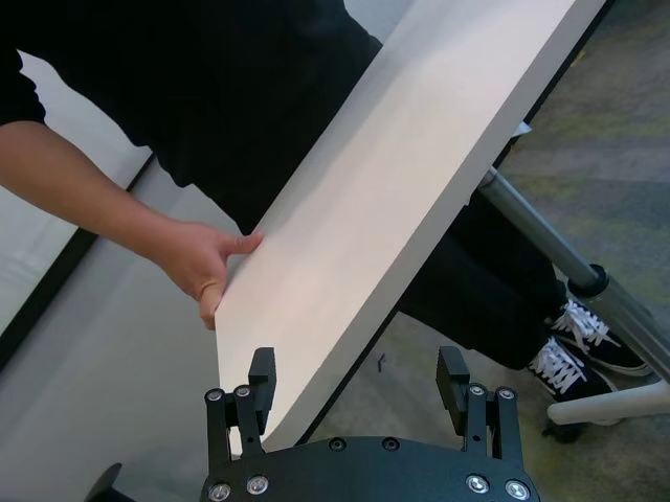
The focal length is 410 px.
Q: Is distance camera to the spot at [57, 76] smaller than 240cm?
a) No
b) Yes
A: b) Yes
Q: Could you work out the distance between the spot at [506, 317] and the spot at [306, 20]?
a) 62.6cm
b) 35.2cm
A: a) 62.6cm
Q: So how far away from us is the spot at [130, 397] in this picture?
a) 351.5cm
b) 79.4cm
c) 214.0cm
d) 130.3cm
A: d) 130.3cm
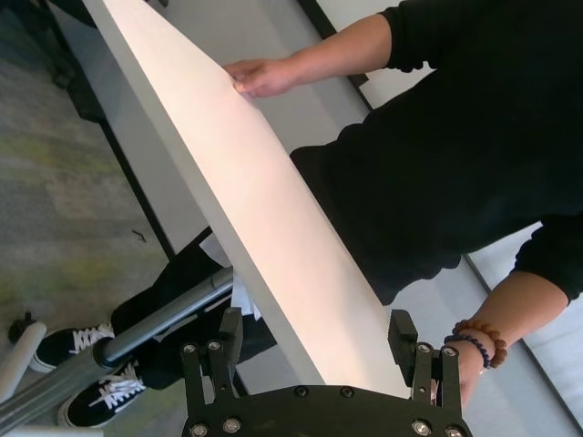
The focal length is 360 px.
Q: Is distance camera to the spot at [150, 320] smaller than 100cm?
a) No
b) Yes
A: b) Yes
Q: Could you work out the distance between the spot at [77, 97] and the spot at [559, 86]?
a) 700.7cm
b) 168.5cm
c) 271.0cm
d) 435.7cm
A: b) 168.5cm
Q: So how far away from us is the spot at [479, 301] in this picture?
a) 114.2cm
b) 38.9cm
c) 22.7cm
d) 66.6cm
A: a) 114.2cm
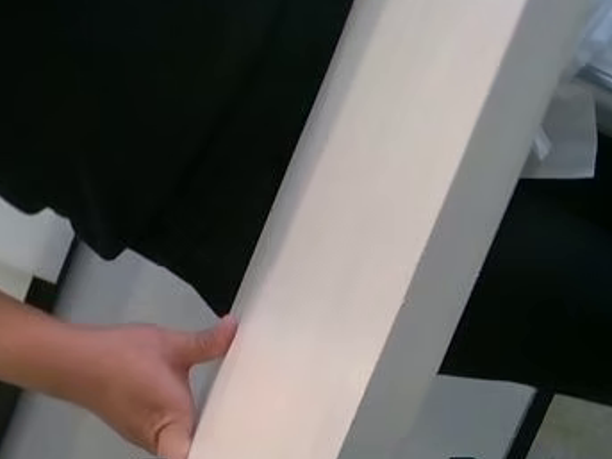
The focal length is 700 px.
Q: Is distance camera to the spot at [74, 24] smaller than 90cm?
a) No
b) Yes
A: b) Yes
Q: Could you work out the distance between the spot at [148, 200] and the spot at [380, 327]?
a) 38.9cm
b) 21.1cm
c) 71.9cm
A: a) 38.9cm
Q: So how far away from us is the spot at [414, 365] in this picture?
a) 19.4cm
b) 9.2cm
c) 4.3cm
d) 41.2cm
A: a) 19.4cm
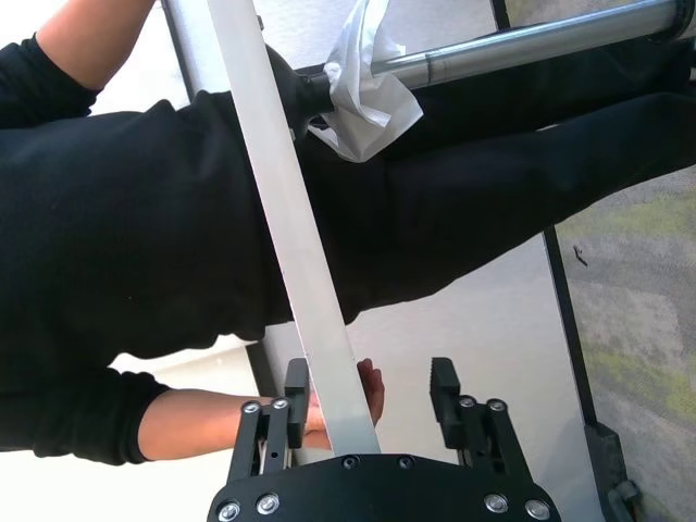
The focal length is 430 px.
Q: Is distance camera to the spot at [65, 113] smaller than 40cm?
a) Yes
b) No
A: b) No
Q: Could you work out the distance between the spot at [332, 247] and the spot at [633, 395]?
a) 112.3cm
b) 207.6cm
A: a) 112.3cm
Q: So how far away from us is the spot at [332, 247] in this picture?
a) 57.9cm
b) 26.6cm
A: a) 57.9cm
